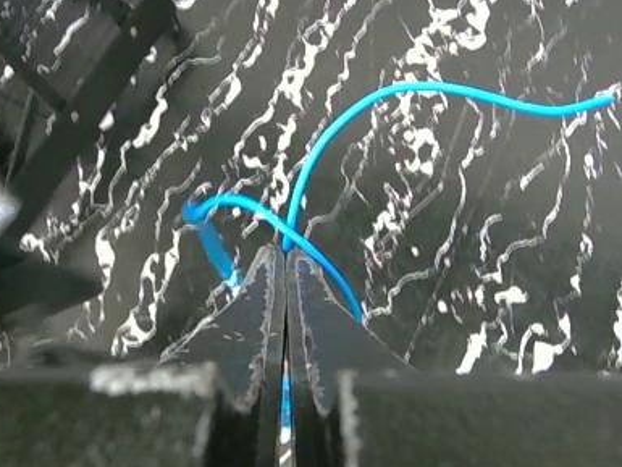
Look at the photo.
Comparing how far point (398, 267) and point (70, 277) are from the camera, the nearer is point (70, 277).
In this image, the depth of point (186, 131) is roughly 57.9 centimeters.
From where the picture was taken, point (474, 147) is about 53.7 centimeters away.
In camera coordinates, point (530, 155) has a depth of 52.8 centimeters.
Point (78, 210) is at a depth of 56.9 centimeters.
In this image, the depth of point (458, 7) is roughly 58.2 centimeters.
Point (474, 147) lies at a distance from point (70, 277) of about 33.7 centimeters.
